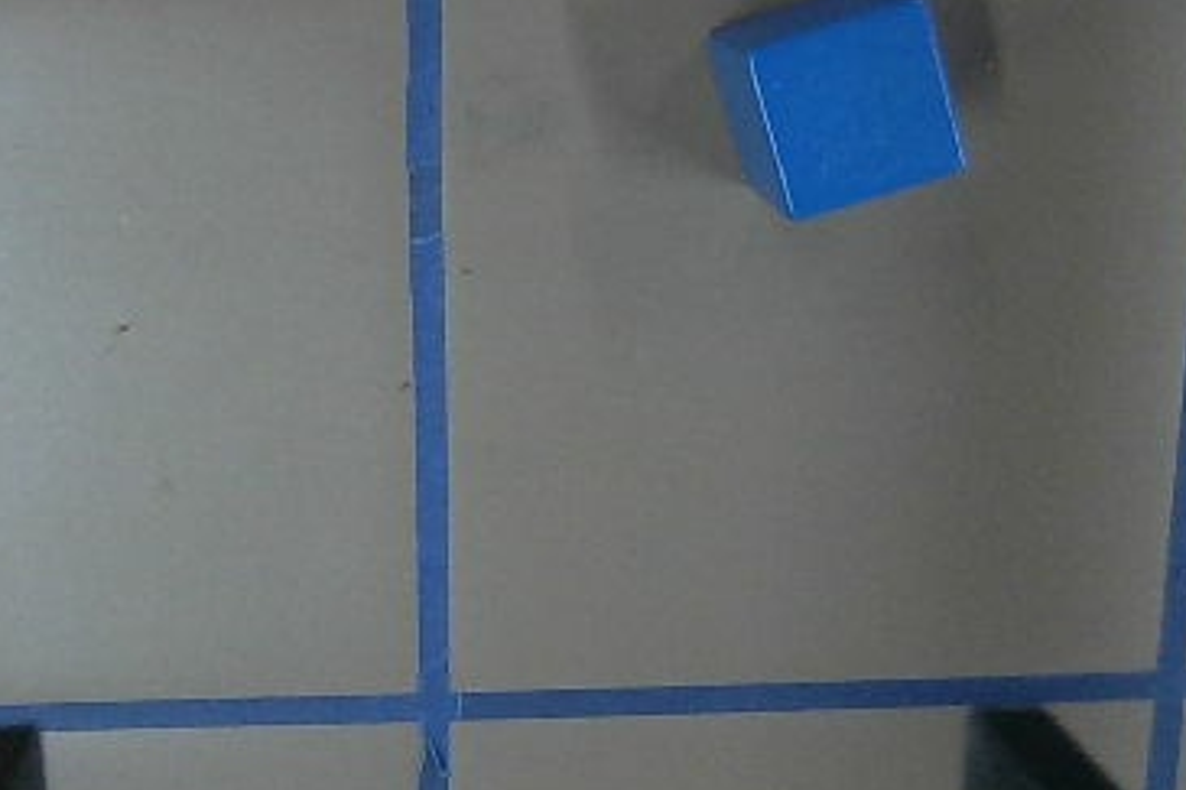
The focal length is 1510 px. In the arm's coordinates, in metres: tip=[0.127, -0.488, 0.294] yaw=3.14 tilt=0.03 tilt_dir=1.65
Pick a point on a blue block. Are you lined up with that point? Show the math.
Blue block: pixel (836, 82)
Where the gripper would land: (423, 260)
Gap right in the picture: about 0.107 m
Gap up in the picture: about 0.054 m
Picture right, in the arm's axes = (cos(yaw), sin(yaw)) = (cos(3.14), sin(3.14)) = (-1.000, 0.002)
Picture up, in the arm's axes = (-sin(yaw), cos(yaw)) = (-0.002, -1.000)
Move = gap right * picture right + gap up * picture up = 0.107 * (-1.000, 0.002) + 0.054 * (-0.002, -1.000) = (-0.107, -0.054) m
New position = tip + move = (0.127, -0.488) + (-0.107, -0.054) = (0.020, -0.542) m
Length of the move = sqrt((-0.107)^2 + (-0.054)^2) = 0.120 m
Lined up (within 0.02 m)? 0.120 >= 0.02, so no
